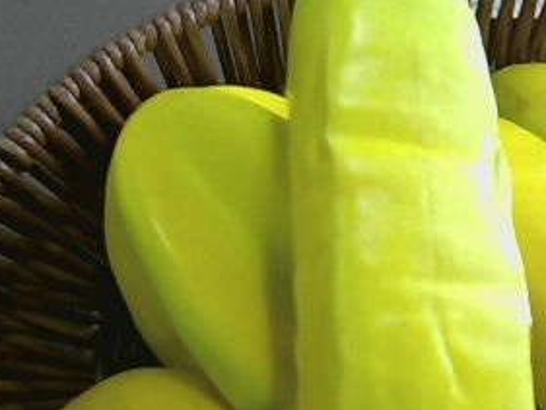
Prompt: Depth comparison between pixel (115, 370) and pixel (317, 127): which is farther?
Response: Pixel (115, 370)

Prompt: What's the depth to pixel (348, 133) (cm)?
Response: 14.6 cm

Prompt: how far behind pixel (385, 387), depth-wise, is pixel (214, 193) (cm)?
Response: 4.0 cm

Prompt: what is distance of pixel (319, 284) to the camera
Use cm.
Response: 14.1 cm

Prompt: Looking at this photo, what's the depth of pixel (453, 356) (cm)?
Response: 13.6 cm

